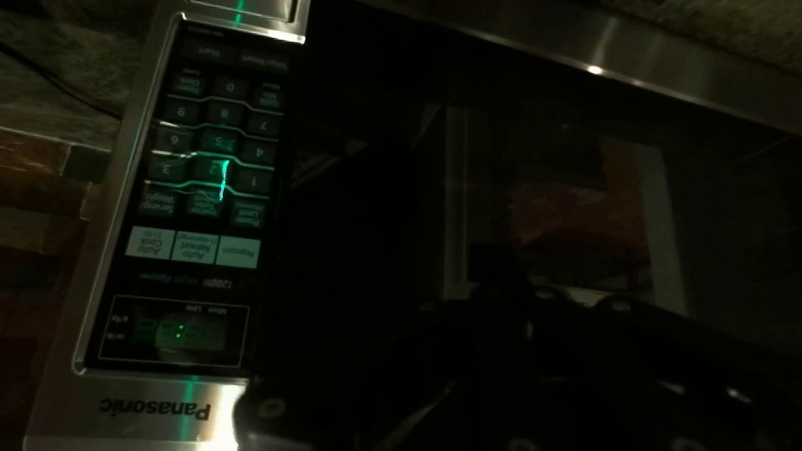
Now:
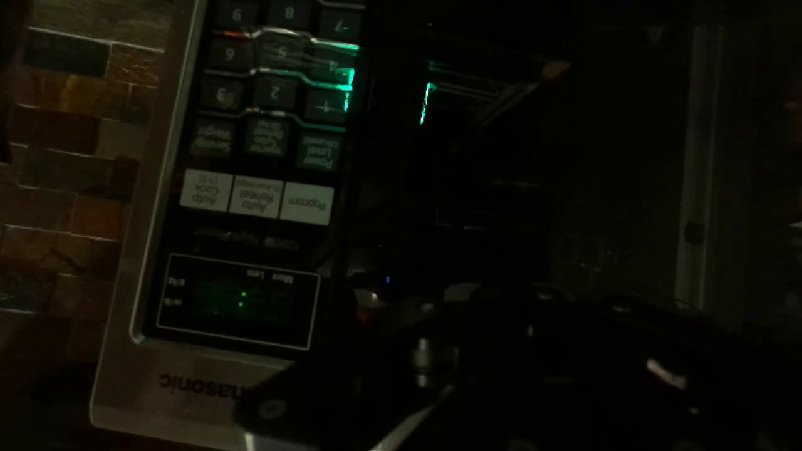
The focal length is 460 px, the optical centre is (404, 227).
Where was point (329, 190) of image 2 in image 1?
[257, 242]
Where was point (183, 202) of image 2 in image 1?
[128, 252]
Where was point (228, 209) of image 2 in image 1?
[170, 257]
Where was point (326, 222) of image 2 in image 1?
[254, 265]
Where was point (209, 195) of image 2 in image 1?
[153, 246]
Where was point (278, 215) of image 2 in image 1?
[214, 261]
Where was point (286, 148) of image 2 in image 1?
[220, 210]
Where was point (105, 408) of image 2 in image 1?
[41, 438]
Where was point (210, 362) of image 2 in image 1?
[149, 385]
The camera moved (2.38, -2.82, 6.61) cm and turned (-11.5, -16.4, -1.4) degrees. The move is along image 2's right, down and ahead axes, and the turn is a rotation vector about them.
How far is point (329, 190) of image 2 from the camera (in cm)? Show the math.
Same point in image 1: (257, 242)
Lens distortion: small
Corrected for the turn = (257, 242) rotated by (11.5, 16.4, 1.4) degrees = (394, 148)
Disparity in x = 394 - 329 = 65 px
Pixels from centre = 394 - 404 = -10 px
Depth = (focal length · move right - pixels from centre · move ahead) / disparity = (460 · 2.38 - (-10) · 6.61) / 65 = (1094.8 - (-66.1)) / 65 = 1160.9 / 65 = 17.9 cm
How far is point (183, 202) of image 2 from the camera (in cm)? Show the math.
Same point in image 1: (128, 252)
Lens distortion: small
Corrected for the turn = (128, 252) rotated by (11.5, 16.4, 1.4) degrees = (284, 156)
Disparity in x = 284 - 183 = 101 px
Pixels from centre = 284 - 404 = -120 px
Depth = (focal length · move right - pixels from centre · move ahead) / disparity = (460 · 2.38 - (-120) · 6.61) / 101 = (1094.8 - (-793.2)) / 101 = 1888 / 101 = 18.7 cm
